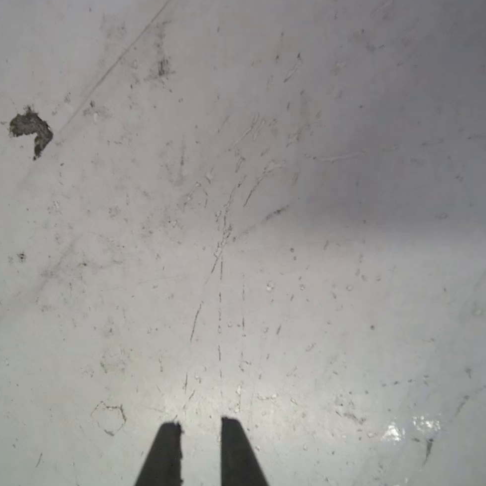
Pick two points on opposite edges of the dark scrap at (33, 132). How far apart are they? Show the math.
Actual span ≈ 2.7 cm
Opposite edges: (16, 115), (46, 146)
Span in the image = sqrt((46 - 16)^2 + (146 - 115)^2) = 43 px
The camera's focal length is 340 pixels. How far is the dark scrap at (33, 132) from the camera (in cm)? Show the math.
Depth = focal length * actual span / span in the image = 340 * 2.7 / 43 = 21.3 cm
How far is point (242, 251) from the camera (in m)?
0.166
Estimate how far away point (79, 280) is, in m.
0.201
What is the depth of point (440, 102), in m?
0.131
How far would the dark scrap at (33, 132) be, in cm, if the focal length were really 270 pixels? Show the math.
Depth = focal length * actual span / span in the image = 270 * 2.7 / 43 = 17.0 cm
